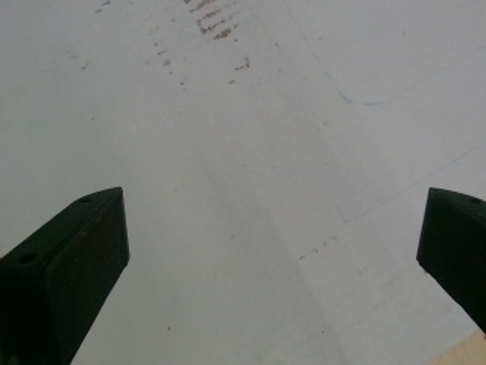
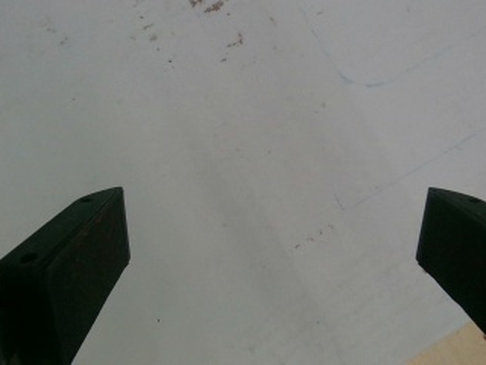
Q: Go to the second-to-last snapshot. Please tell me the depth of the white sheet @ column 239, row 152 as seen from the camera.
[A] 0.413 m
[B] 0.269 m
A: [B]
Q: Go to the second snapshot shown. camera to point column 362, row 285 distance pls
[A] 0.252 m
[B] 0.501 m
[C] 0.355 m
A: [A]
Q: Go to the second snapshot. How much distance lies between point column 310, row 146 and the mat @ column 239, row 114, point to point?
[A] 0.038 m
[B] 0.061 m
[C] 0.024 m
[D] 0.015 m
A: [B]
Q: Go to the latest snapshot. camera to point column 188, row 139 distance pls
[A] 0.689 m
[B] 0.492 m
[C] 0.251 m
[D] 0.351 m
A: [C]
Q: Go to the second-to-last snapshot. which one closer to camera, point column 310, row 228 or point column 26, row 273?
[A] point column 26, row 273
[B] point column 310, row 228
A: [A]
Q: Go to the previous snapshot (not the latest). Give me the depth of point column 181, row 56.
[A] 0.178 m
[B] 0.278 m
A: [B]
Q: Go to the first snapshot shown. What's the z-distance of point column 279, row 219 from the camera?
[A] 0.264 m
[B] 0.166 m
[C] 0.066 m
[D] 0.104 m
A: [A]
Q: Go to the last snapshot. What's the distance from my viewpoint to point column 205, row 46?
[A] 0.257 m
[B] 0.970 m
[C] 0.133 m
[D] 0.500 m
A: [A]
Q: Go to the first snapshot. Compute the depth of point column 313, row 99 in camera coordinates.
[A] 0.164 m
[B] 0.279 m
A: [B]
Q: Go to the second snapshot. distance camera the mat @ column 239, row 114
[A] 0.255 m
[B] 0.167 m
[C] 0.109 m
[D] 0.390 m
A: [A]
